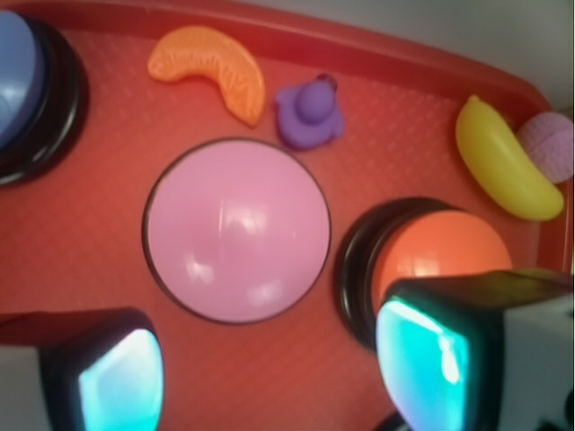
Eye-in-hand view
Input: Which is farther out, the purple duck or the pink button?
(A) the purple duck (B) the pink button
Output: A
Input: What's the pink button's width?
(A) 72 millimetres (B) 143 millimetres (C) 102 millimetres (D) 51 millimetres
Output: A
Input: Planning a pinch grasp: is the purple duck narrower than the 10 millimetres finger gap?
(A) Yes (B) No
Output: B
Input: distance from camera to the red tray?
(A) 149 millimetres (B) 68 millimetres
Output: A
